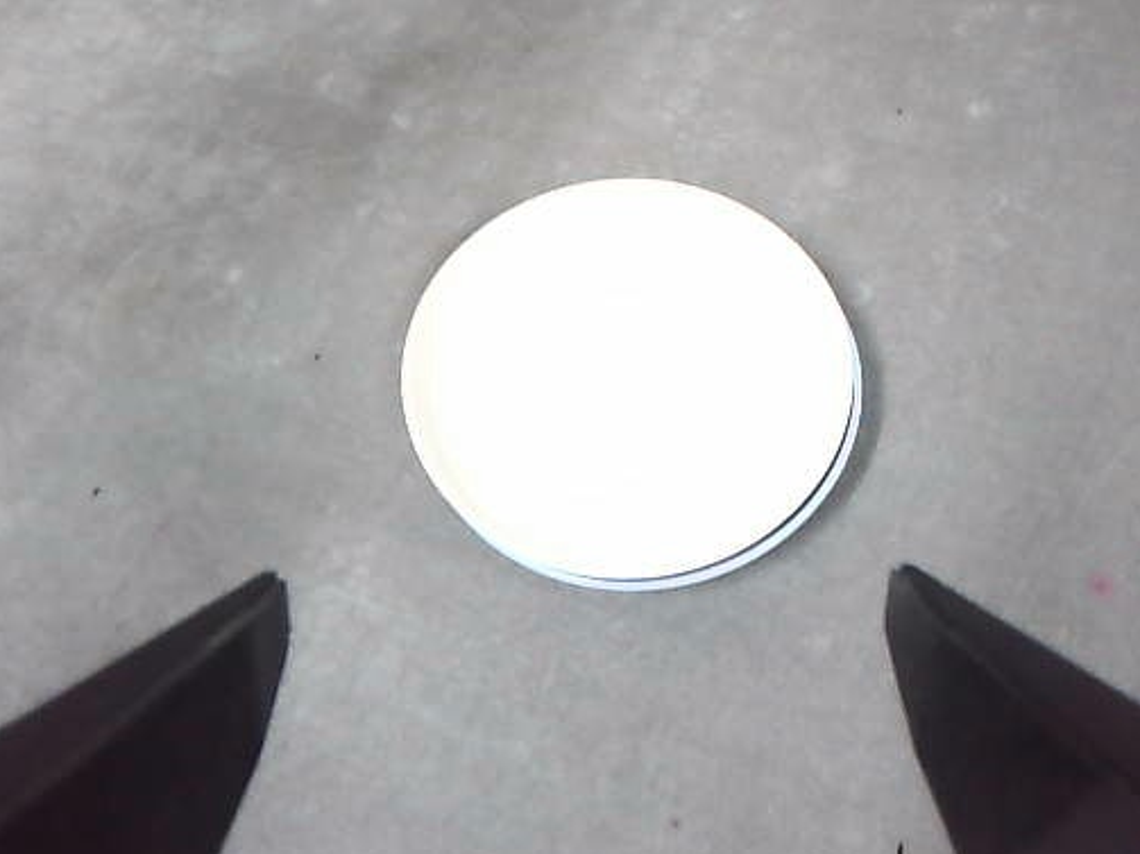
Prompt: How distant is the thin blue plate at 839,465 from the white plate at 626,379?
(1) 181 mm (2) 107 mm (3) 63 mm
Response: (2)

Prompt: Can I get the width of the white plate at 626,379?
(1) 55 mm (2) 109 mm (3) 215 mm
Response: (3)

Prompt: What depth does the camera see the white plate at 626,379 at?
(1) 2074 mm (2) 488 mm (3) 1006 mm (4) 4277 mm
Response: (2)

